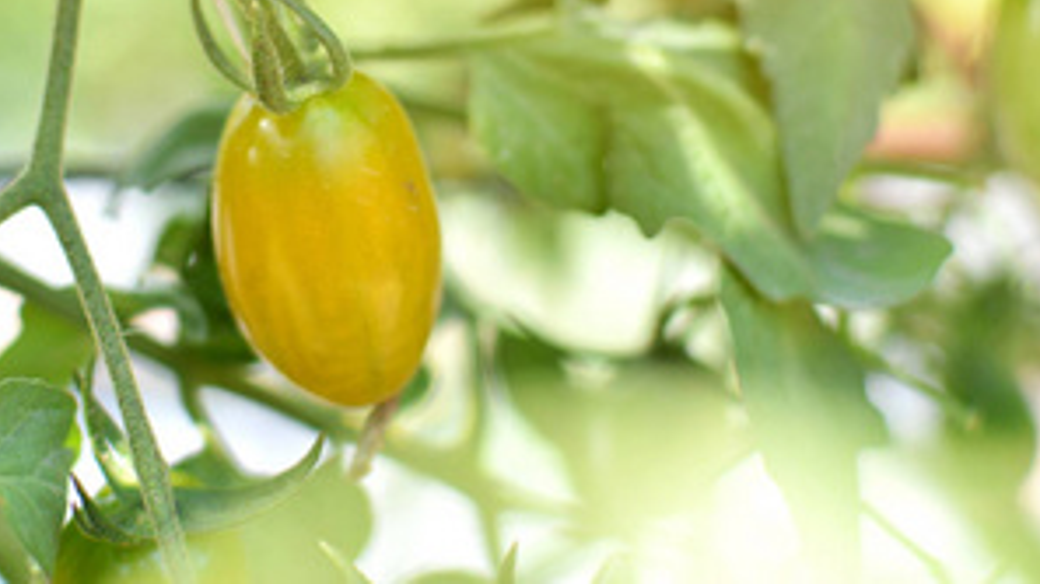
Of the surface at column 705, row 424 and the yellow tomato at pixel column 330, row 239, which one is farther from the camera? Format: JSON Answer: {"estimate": "surface at column 705, row 424"}
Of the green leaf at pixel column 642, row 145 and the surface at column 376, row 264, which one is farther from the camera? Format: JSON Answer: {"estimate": "green leaf at pixel column 642, row 145"}
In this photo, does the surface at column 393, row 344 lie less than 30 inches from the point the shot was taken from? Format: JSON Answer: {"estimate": true}
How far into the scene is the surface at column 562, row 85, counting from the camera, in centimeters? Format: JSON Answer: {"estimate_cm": 35}
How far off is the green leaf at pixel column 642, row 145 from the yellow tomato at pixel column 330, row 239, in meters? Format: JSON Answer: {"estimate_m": 0.07}
